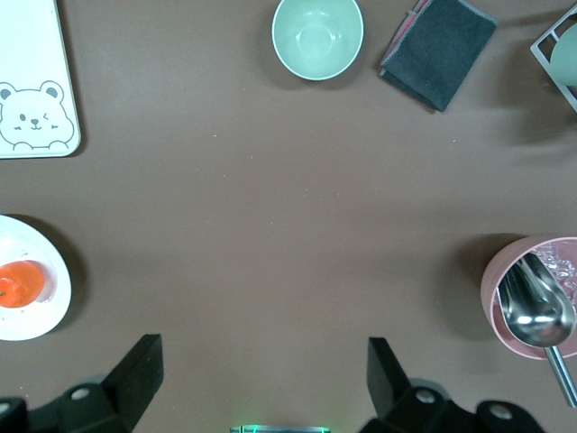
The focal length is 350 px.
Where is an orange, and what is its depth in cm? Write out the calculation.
Position in the image: (21, 277)
Endpoints: (22, 261), (22, 306)
Size in the image = 306 - 261 = 45 px
True size ≈ 7.2 cm
Depth = focal length × true size / size in the image = 350 × 7.2 / 45 = 56.0 cm
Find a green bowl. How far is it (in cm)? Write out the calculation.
Position in the image: (317, 33)
Endpoints: (272, 40), (361, 40)
Size in the image = 361 - 272 = 89 px
True size ≈ 12.1 cm
Depth = focal length × true size / size in the image = 350 × 12.1 / 89 = 47.6 cm
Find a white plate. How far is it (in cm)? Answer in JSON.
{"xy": [27, 322], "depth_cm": 59.5}
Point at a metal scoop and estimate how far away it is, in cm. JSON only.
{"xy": [537, 308], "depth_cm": 54.1}
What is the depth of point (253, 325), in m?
0.621
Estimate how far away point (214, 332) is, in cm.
62.5
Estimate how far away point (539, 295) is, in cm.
54.4
